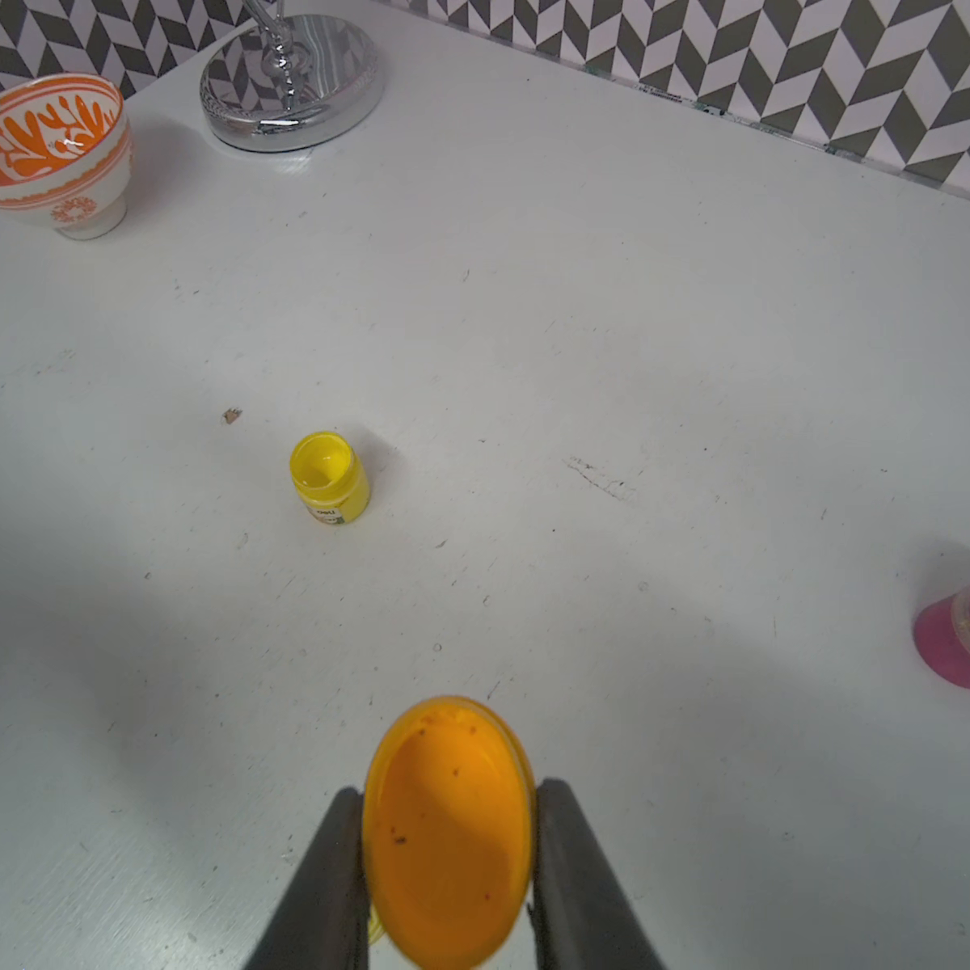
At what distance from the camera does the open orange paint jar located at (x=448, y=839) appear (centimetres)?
approximately 8.4 centimetres
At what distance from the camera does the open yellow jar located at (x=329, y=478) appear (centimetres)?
approximately 26.2 centimetres
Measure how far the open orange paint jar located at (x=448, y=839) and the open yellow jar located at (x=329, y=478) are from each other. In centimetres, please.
approximately 19.4 centimetres
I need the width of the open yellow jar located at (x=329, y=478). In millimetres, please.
approximately 32 millimetres
